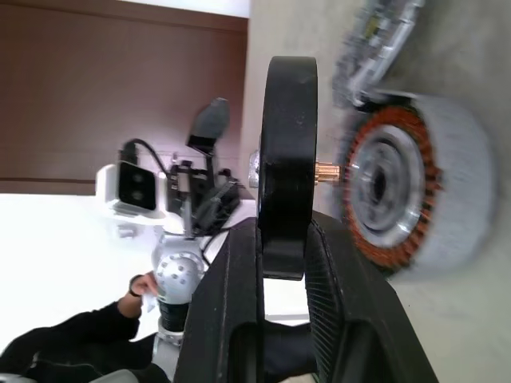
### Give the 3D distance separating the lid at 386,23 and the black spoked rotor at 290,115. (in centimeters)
12.4

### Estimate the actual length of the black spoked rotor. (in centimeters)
6.9

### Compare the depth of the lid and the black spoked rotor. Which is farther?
lid

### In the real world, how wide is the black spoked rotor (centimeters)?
1.5

